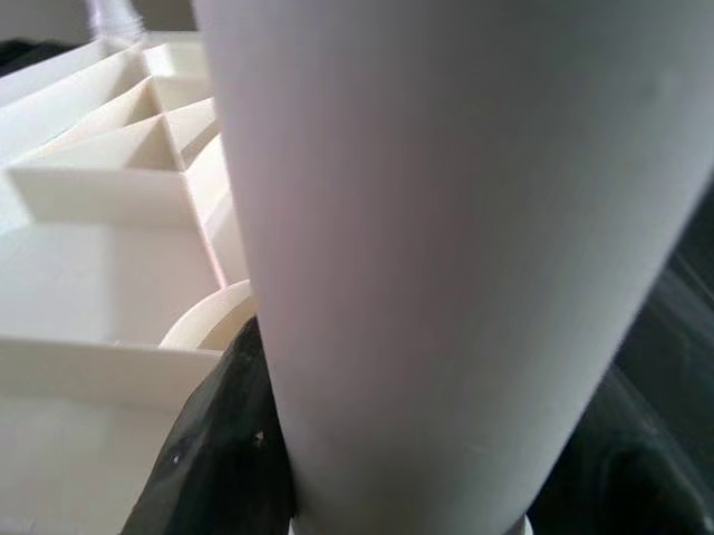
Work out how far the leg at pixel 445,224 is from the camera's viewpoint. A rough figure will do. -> 4 cm
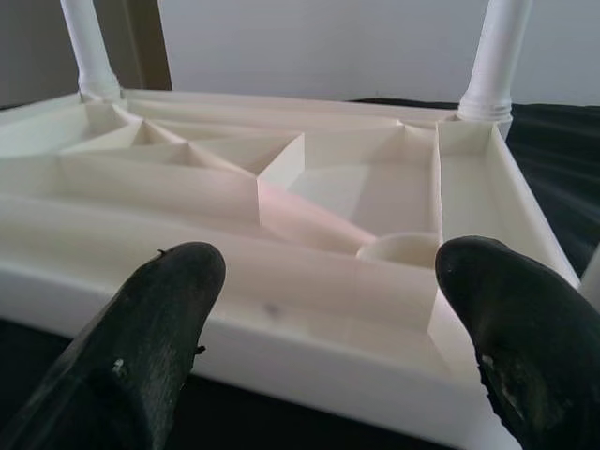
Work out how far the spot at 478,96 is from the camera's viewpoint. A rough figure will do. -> 31 cm
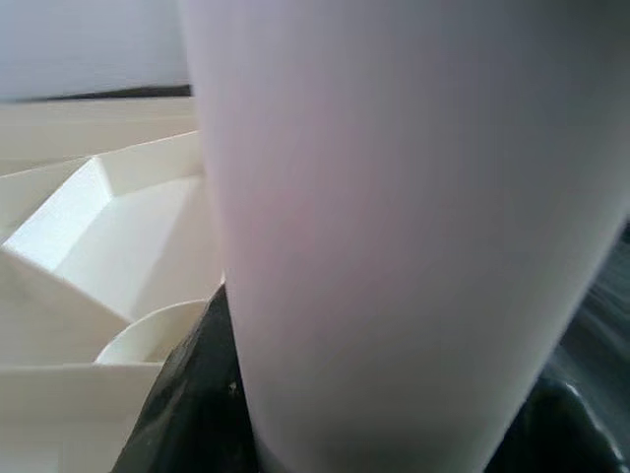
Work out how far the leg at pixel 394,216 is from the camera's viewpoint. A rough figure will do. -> 5 cm
